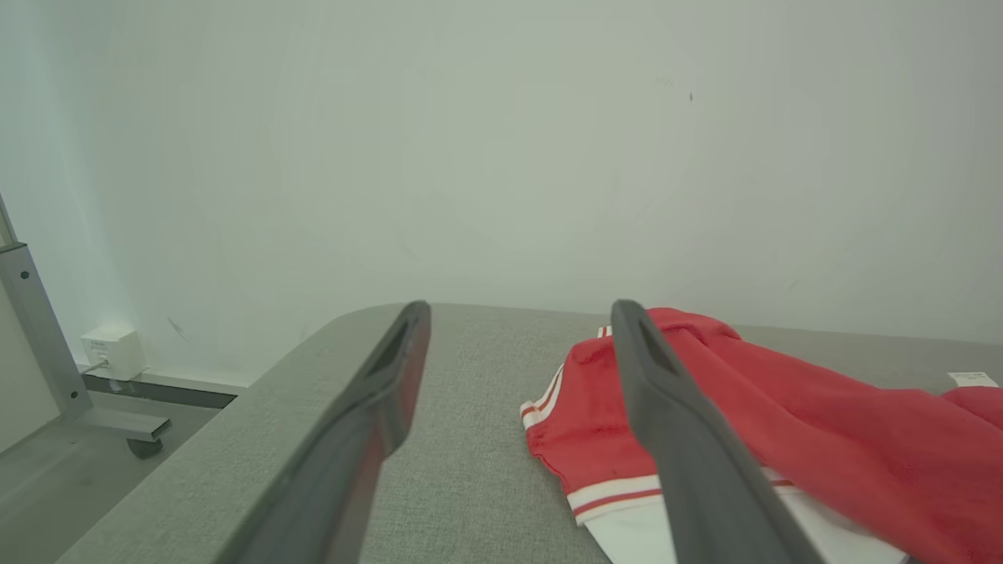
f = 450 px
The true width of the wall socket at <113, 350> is 101 millimetres.
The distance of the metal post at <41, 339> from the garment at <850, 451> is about 1027 millimetres.
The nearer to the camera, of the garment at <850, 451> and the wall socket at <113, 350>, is the garment.
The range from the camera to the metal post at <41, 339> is 667 millimetres.
